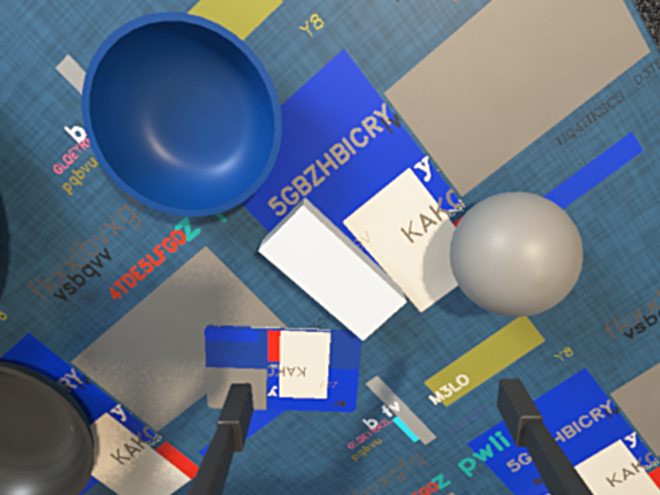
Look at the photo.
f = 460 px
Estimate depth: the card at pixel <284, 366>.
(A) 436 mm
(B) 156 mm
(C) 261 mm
(C) 261 mm
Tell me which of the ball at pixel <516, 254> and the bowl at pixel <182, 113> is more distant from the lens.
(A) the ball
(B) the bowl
(B) the bowl
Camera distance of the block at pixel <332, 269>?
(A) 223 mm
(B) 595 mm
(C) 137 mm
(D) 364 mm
(A) 223 mm
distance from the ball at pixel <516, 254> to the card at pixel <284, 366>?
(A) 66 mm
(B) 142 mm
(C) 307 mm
(B) 142 mm
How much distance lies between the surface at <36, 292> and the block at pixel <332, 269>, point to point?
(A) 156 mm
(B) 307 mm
(A) 156 mm
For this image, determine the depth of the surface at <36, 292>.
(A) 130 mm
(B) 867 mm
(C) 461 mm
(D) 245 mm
(D) 245 mm
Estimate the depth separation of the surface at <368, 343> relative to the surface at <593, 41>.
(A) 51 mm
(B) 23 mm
(A) 51 mm
